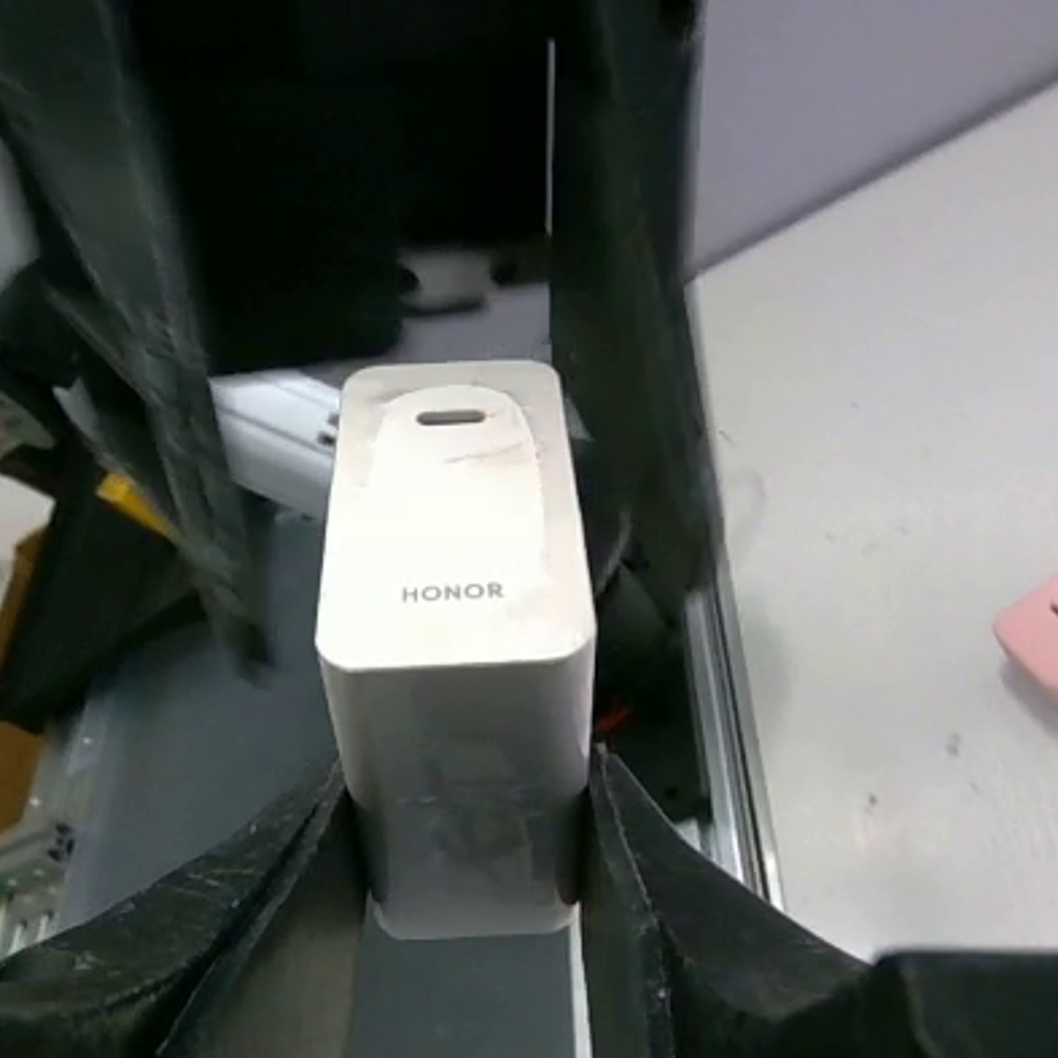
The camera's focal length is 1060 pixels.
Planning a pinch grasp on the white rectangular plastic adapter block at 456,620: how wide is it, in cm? 2.7
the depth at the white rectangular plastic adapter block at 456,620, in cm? 10.7
